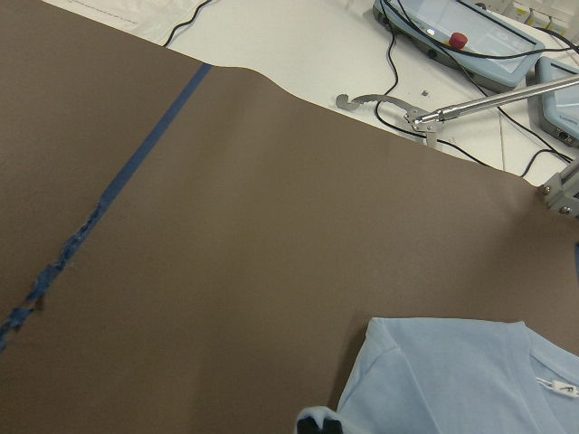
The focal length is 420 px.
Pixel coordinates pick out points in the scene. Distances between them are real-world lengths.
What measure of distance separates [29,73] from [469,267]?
0.41 meters

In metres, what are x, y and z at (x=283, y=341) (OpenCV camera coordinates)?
(-0.004, 0.080, 0.277)

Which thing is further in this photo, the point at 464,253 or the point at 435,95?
the point at 435,95

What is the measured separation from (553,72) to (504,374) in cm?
69.5

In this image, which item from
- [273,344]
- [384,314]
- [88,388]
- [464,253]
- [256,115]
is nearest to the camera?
[88,388]

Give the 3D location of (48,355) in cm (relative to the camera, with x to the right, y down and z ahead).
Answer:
(-13.8, 7.8, 23.9)

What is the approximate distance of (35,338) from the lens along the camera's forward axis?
242mm

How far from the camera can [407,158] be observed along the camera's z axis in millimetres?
413

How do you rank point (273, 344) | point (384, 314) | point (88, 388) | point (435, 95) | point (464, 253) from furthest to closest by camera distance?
point (435, 95) > point (464, 253) > point (384, 314) > point (273, 344) > point (88, 388)

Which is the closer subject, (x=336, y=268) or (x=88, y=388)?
(x=88, y=388)

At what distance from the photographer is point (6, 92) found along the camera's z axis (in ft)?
1.12

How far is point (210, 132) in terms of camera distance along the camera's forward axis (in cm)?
37.1

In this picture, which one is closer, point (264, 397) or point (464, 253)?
point (264, 397)

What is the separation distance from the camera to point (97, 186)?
312 mm

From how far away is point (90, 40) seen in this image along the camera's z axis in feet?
1.32

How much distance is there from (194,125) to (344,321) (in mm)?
211

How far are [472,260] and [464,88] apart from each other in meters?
0.47

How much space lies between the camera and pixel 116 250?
286 millimetres

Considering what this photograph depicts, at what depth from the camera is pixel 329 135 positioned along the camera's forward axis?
1.334 ft

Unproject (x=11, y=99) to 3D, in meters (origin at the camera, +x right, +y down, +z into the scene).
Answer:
(-0.226, -0.098, 0.340)

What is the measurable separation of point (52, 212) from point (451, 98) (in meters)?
0.62

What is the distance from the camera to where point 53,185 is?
30.3 cm
